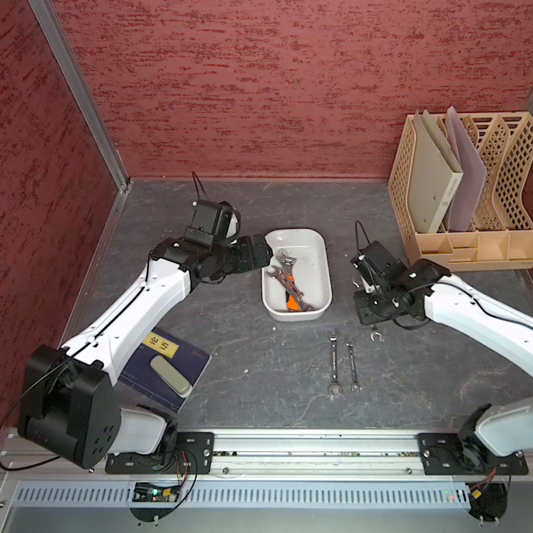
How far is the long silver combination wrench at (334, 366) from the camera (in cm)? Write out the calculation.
Edges: (334, 333), (334, 399)
True size ≈ 14.1 cm
Size in the image = 399 − 333 = 66 px
Focal length ≈ 380 px
Depth = focal length × true size ÷ size in the image = 380 × 14.1 ÷ 66 = 81.2 cm
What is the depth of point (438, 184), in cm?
86.4
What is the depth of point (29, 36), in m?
0.82
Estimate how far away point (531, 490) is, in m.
0.73
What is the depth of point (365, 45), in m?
0.92
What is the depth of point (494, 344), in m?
0.50
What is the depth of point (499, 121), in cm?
101.1
